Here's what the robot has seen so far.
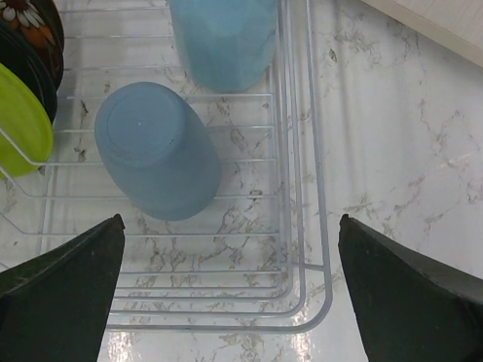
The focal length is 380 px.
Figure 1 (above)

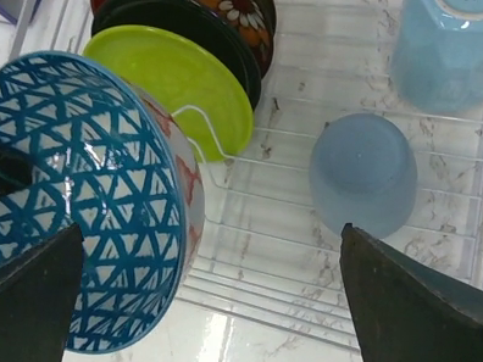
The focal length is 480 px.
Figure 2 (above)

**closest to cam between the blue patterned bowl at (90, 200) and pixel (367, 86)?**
the blue patterned bowl at (90, 200)

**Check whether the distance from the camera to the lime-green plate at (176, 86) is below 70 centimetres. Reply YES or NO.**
YES

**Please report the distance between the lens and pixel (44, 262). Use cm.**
11.5 centimetres

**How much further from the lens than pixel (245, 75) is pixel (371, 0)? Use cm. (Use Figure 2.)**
6.3 centimetres

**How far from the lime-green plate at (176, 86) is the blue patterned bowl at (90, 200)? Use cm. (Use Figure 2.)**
15.9 centimetres

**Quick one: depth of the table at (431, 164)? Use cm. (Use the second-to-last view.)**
33.2 centimetres

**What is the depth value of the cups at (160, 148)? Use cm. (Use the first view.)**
20.4 centimetres

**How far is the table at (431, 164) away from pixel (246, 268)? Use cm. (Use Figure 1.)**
18.4 centimetres

